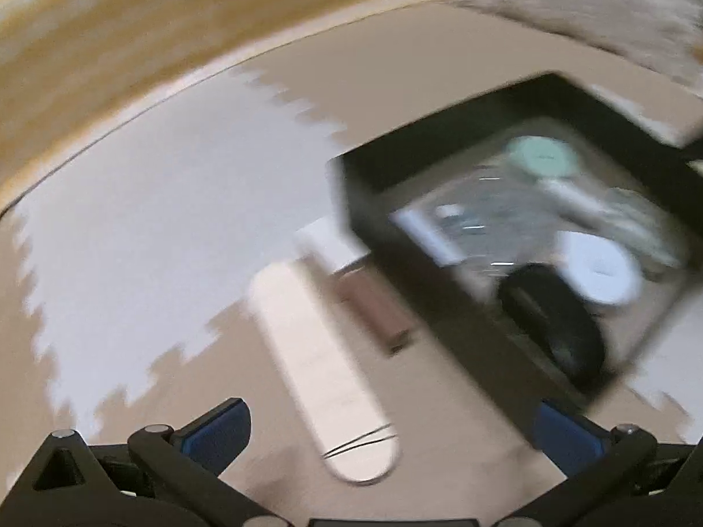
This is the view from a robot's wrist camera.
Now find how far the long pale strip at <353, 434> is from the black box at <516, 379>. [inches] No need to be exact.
~3 in
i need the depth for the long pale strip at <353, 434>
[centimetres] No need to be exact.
I'd say 20 cm.
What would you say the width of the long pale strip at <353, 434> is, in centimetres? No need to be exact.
Looks like 4 cm.
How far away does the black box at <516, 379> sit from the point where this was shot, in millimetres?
It's about 187 mm away.
